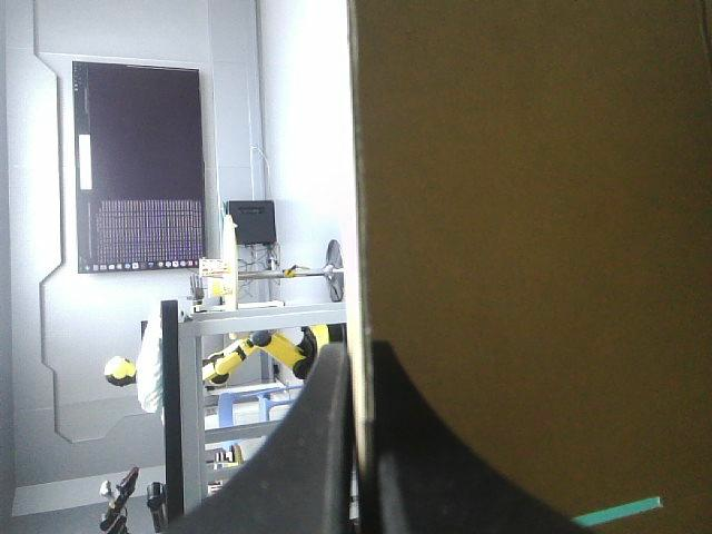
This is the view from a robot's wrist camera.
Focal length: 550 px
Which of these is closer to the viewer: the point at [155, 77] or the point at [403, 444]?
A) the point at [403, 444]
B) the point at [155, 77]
A

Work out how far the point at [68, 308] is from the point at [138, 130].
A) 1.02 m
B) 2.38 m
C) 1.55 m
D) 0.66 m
C

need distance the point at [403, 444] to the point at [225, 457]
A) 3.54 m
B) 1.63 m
A

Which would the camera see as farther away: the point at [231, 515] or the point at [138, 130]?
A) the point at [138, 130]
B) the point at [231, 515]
A

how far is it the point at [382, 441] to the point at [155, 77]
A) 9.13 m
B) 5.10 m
B

